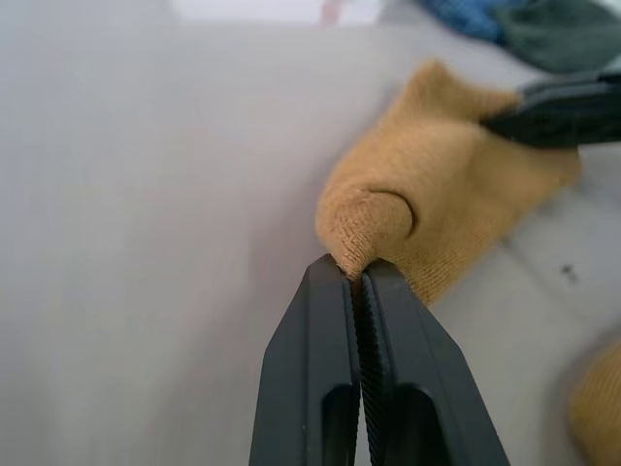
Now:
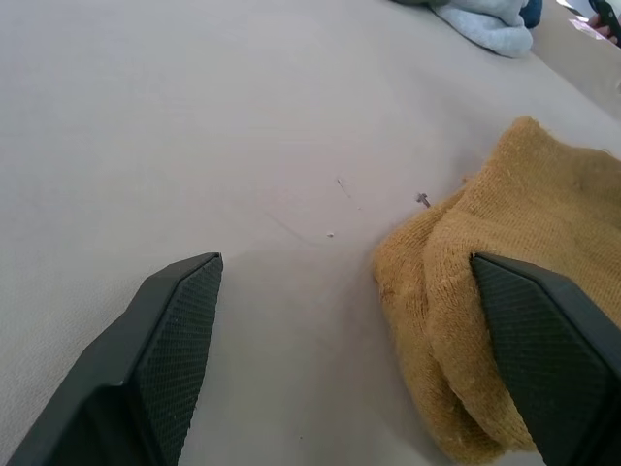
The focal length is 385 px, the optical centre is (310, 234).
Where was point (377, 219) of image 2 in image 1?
[514, 285]
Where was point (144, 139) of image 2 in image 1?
[307, 174]
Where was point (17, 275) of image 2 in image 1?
[202, 273]
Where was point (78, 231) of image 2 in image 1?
[249, 245]
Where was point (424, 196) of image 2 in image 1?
[564, 270]
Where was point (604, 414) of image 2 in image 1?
on the gripper
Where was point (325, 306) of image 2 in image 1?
hidden
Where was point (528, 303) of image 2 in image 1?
on the gripper
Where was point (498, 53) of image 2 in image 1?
out of view
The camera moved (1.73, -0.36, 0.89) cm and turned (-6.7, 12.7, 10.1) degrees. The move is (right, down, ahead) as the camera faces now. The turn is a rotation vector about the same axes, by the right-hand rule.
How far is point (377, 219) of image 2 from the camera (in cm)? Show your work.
Match in image 1: (514, 285)
Lens distortion: small
Without the rotation = (514, 285) rotated by (6.7, -12.7, -10.1) degrees = (416, 211)
Parallax in x = 416 - 377 = 39 px
Pixels from centre = 416 - 310 = 106 px
Depth = (focal length × move right - pixels from centre × move ahead) / parallax = (385 × 1.73 - 106 × 0.89) / 39 = (666.05 - 94.34) / 39 = 571.71 / 39 = 14.7 cm
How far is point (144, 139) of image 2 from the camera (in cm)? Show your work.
Match in image 1: (307, 174)
Lens distortion: small
Without the rotation = (307, 174) rotated by (6.7, -12.7, -10.1) degrees = (204, 134)
Parallax in x = 204 - 144 = 60 px
Pixels from centre = 204 - 310 = -106 px
Depth = (focal length × move right - pixels from centre × move ahead) / parallax = (385 × 1.73 - (-106) × 0.89) / 60 = (666.05 - (-94.34)) / 60 = 760.39 / 60 = 12.7 cm
